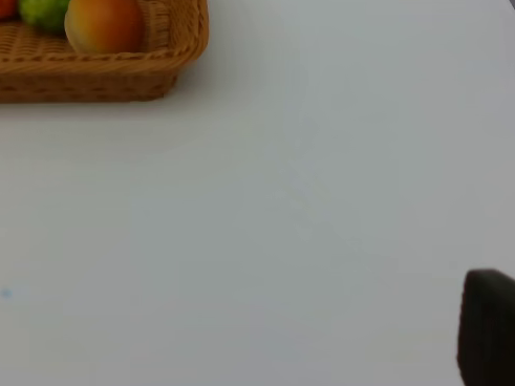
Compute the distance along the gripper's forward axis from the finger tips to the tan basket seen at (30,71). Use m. The axial distance from the jaws to the tan basket seen at (30,71) is 0.376 m.
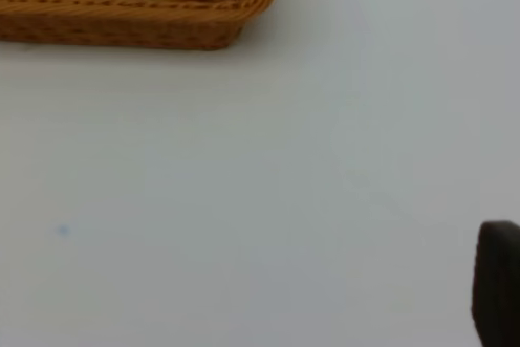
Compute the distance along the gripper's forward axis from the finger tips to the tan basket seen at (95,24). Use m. The axial distance from the jaws to the tan basket seen at (95,24) is 0.408 m.
